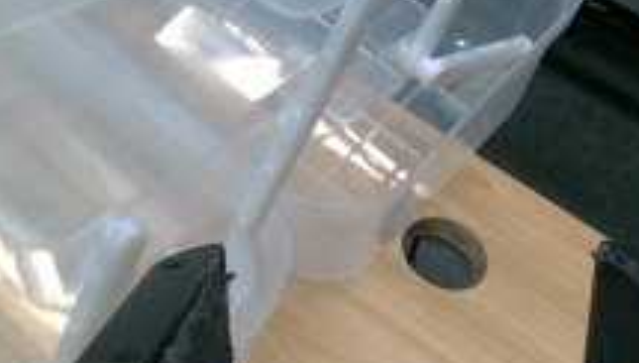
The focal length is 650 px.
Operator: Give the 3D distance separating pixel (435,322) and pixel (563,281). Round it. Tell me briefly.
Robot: Around 9 cm, point to point.
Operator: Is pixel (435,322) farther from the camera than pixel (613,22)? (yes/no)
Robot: no
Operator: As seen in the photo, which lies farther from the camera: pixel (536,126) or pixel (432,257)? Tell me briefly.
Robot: Pixel (536,126) sits farther back.
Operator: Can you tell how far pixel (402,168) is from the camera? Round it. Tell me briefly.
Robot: 38 cm.
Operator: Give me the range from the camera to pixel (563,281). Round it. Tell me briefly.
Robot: It's about 35 cm away.
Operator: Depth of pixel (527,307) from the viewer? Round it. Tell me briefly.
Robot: Somewhere near 34 cm.
